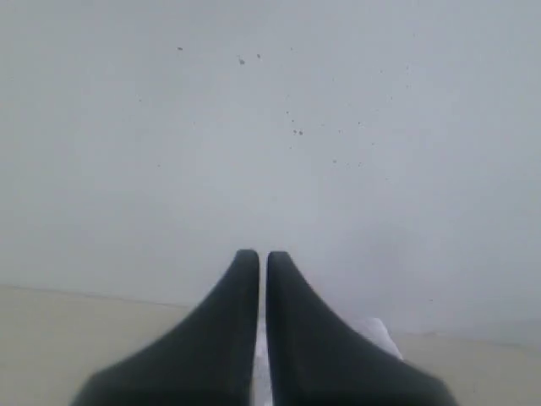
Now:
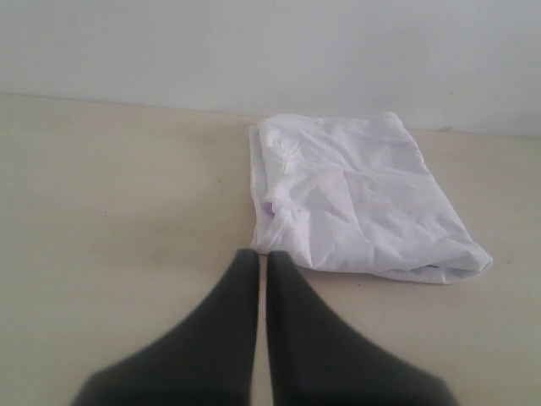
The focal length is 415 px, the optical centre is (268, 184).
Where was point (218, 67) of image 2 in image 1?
[216, 269]
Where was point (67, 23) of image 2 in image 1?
[86, 231]
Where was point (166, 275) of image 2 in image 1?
out of view
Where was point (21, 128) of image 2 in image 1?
[23, 328]
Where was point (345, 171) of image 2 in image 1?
hidden
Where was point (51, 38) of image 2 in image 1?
[69, 242]
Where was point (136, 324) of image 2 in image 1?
out of view
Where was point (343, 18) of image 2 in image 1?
[327, 233]
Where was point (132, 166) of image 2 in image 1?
hidden
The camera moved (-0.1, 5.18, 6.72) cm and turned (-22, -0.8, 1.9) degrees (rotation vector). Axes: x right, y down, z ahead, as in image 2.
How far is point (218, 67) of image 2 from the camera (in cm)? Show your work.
Same point in image 1: (216, 269)
Lens distortion: small
Corrected for the turn = (216, 269) rotated by (22, 0.8, -1.9) degrees = (222, 109)
Parallax in y = 109 − 67 = 42 px
Pixels from centre = 109 − 184 = -75 px
Depth = (focal length × move down − pixels from centre × move ahead) / parallax = (415 × 5.18 − (-75) × 6.72) / 42 = (2149.7 − (-504)) / 42 = 2653.7 / 42 = 63.2 cm
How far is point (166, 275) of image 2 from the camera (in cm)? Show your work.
Same point in image 1: out of view, so can't triangulate
Estimated depth ≈ 36.9 cm
